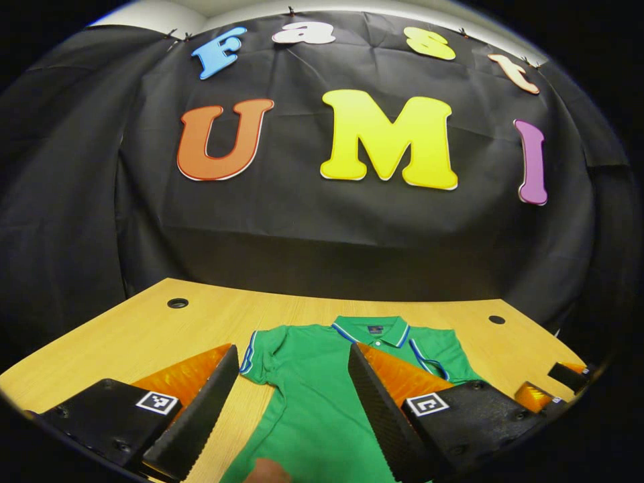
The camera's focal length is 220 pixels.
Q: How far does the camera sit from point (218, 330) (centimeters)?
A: 34.7 cm or so.
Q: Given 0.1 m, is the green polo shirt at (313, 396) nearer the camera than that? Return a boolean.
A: false
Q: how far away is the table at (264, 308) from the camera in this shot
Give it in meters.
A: 0.448 m from the camera.
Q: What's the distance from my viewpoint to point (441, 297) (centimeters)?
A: Depth: 51.9 cm.
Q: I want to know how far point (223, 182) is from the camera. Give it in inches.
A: Around 18.0 in.
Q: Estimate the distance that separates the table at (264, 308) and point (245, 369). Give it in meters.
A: roughly 0.205 m
